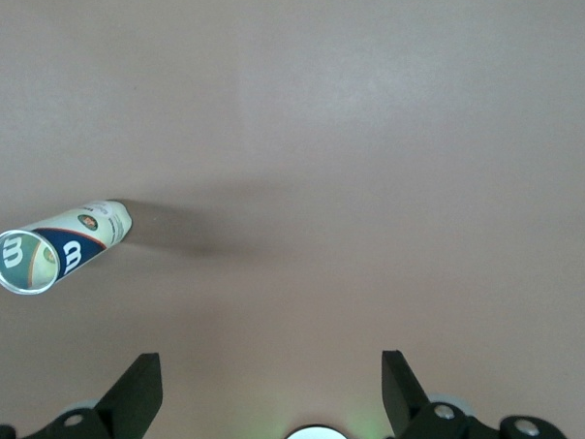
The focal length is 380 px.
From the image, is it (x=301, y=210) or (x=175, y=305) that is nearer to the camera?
(x=301, y=210)

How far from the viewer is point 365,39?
1.809 feet

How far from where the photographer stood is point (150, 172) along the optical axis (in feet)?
1.965

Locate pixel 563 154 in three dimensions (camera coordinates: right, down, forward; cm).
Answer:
(43.0, -10.3, 58.6)

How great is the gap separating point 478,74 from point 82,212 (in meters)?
0.606

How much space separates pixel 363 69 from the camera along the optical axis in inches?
22.09

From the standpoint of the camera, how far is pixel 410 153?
0.589m

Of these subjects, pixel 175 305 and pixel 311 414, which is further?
pixel 311 414

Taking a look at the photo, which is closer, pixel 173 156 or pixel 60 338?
pixel 173 156

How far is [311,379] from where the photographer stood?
686 millimetres

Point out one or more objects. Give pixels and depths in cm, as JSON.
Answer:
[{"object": "can", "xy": [57, 247], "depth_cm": 42.1}]

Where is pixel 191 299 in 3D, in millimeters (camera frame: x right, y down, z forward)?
(-175, 140, 651)

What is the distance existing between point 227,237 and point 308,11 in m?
0.368

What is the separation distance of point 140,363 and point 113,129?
0.536 metres

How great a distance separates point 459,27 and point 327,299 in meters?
0.472

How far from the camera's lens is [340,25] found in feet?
1.795

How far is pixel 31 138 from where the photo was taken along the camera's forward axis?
0.588 metres

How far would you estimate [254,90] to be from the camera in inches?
22.43
